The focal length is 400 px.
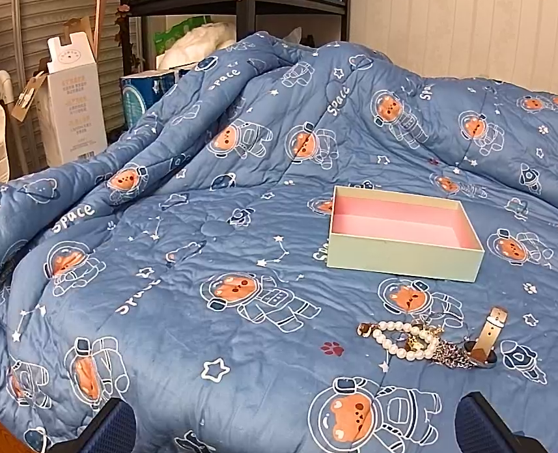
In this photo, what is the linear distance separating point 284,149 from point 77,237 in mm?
393

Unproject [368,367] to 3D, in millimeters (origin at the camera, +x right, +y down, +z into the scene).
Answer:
(81, 127, 340)

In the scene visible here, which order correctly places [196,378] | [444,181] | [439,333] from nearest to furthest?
[196,378]
[439,333]
[444,181]

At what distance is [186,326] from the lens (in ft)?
1.273

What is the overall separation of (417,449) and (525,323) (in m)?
0.232

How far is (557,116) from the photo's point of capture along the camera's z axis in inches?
28.27

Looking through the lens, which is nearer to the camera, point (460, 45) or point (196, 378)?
point (196, 378)

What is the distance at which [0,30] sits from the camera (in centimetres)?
120.7

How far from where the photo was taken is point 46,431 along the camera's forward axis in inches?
15.32

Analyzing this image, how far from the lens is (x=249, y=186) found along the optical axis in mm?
715

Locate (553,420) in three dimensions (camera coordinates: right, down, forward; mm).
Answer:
(250, 167, 267)

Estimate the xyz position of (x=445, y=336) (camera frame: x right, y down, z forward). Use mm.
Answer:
(174, 112, 380)

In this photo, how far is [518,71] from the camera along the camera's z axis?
129.7 cm

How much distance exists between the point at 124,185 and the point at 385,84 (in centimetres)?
53.3

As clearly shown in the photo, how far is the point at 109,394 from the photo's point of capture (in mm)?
353

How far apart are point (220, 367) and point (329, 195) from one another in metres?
0.415

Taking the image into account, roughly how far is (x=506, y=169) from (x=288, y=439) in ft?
2.258

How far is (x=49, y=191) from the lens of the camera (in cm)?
51.9

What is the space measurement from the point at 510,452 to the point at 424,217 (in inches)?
21.94

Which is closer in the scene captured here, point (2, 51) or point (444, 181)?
point (444, 181)

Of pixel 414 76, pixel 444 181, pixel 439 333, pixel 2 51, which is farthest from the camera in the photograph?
pixel 2 51

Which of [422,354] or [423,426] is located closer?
[423,426]

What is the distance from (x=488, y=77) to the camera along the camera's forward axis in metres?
1.376
